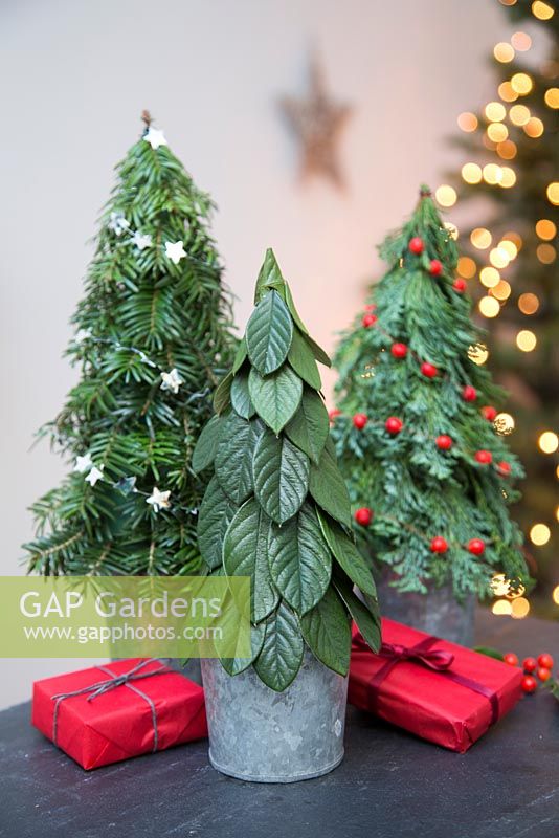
**Ignore everything else; how wide is the galvanised metal pot near (275, 723)?**
About 4.3 inches

**How wide do my fingers need to spread to hold the twine bow near (111, 686)?**
About 3.3 inches

**What's the overall length of the fir tree with red berries near (425, 425)?**
About 15.7 inches

**distance the red wrapped present near (119, 710) and the galvanised metal pot near (275, 723)**
About 5.4 inches

